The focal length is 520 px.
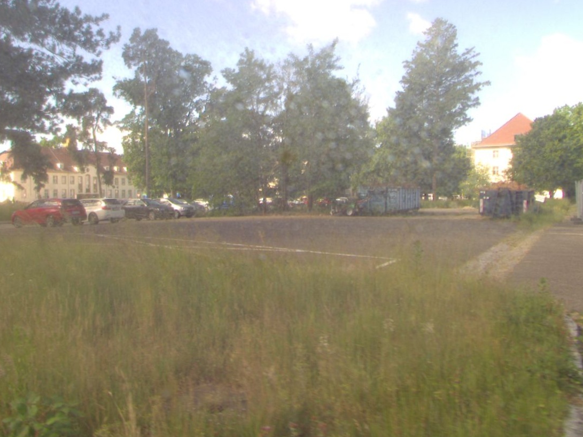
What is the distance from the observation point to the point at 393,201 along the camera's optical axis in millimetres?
32490

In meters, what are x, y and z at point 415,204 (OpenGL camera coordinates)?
(8.45, 0.97, -37.15)

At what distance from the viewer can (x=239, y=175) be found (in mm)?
37643

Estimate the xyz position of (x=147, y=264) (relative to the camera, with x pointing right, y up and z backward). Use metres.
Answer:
(-1.55, -0.47, -5.53)

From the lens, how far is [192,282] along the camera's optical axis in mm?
6068

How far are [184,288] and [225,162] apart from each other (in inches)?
1073

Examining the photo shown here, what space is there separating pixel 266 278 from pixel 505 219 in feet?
85.1

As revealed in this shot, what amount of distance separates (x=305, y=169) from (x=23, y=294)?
2801 centimetres

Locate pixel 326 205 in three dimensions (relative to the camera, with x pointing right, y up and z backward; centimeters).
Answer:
(215, 82, -3416)

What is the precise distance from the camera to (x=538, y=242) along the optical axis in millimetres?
17150

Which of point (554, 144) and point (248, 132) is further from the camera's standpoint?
point (554, 144)

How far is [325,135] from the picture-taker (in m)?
30.3

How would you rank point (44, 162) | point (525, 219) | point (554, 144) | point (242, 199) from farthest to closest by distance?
point (554, 144) > point (44, 162) > point (242, 199) > point (525, 219)

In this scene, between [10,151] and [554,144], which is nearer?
[10,151]

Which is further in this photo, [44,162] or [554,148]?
[554,148]

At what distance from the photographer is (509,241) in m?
17.9

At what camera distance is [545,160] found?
227 ft

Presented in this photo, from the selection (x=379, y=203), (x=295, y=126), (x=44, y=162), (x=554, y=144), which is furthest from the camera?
(x=554, y=144)

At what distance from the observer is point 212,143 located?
112ft

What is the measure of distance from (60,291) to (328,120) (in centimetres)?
2633

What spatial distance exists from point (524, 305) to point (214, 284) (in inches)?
138

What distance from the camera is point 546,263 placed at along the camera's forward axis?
39.7 ft

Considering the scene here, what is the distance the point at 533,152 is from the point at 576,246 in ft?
201
